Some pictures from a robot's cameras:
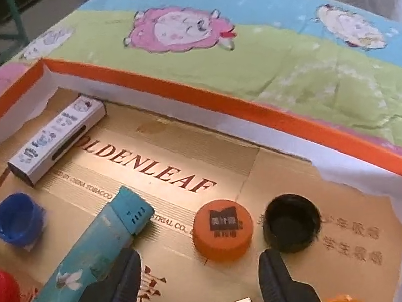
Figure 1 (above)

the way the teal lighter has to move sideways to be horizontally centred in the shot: right.
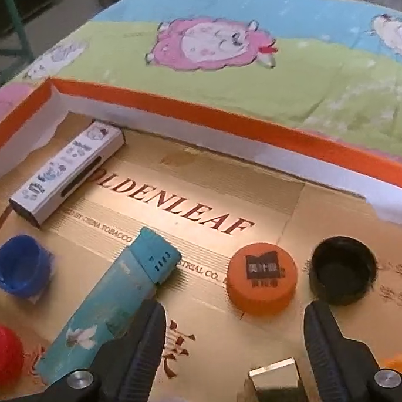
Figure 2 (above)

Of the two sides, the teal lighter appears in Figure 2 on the left.
